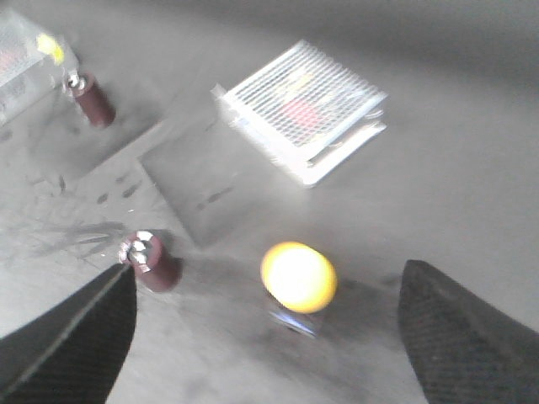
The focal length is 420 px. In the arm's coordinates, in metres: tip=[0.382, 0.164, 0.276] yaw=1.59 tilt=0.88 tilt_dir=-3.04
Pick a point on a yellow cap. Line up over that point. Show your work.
Yellow cap: pixel (298, 275)
Where the gripper would land: (291, 371)
Offset right in the image ≈ 0.008 m
Offset up in the image ≈ 0.046 m
Image right, in the arm's axes = (cos(yaw), sin(yaw)) = (cos(1.59), sin(1.59)) = (-0.019, 1.000)
Image up, in the arm's axes = (-sin(yaw), cos(yaw)) = (-1.000, -0.019)
Move = offset right × image right + offset up × image up = 0.008 × (-0.019, 1.000) + 0.046 × (-1.000, -0.019) = (-0.046, 0.007) m
Goal = tip + move = (0.382, 0.164) + (-0.046, 0.007) = (0.336, 0.171) m
Distance to move = √((-0.046)² + 0.007²) = 0.047 m
Lined up before the move (within 0.02 m)? 0.047 ≥ 0.02, so no
